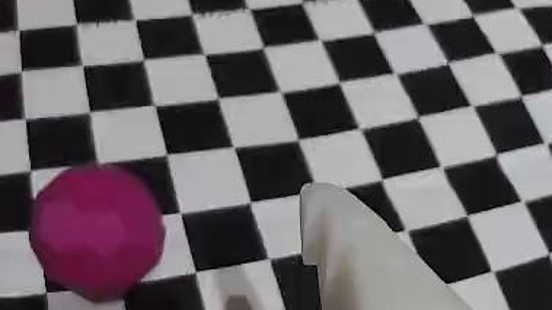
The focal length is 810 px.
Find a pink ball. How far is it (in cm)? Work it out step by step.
Location: (96, 229)
Edge pixels: (49, 184), (142, 277)
Size in pixels = √((142 - 49)² + (277 - 184)²) = 132 px
Physical size ≈ 3.2 cm
Distance = focal length × physical size / size in pixels = 810 × 3.2 / 132 = 19.6 cm
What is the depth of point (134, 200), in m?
0.191
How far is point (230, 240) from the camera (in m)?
0.217
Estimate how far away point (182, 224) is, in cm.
22.0
